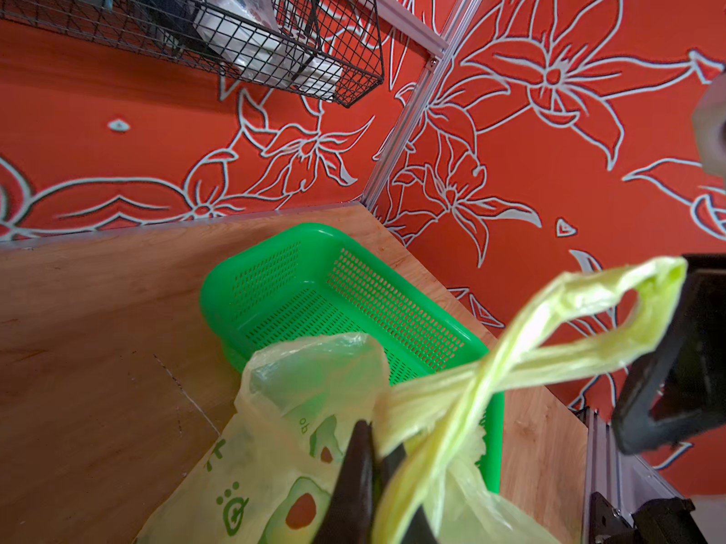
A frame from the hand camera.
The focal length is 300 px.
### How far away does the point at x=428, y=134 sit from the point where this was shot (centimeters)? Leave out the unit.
74.0

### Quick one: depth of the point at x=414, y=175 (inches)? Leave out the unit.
31.1

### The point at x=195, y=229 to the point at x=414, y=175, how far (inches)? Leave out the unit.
20.7

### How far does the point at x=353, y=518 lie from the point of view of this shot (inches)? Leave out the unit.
2.5

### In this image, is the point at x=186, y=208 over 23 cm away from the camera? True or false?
true

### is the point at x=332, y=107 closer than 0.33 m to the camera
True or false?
false

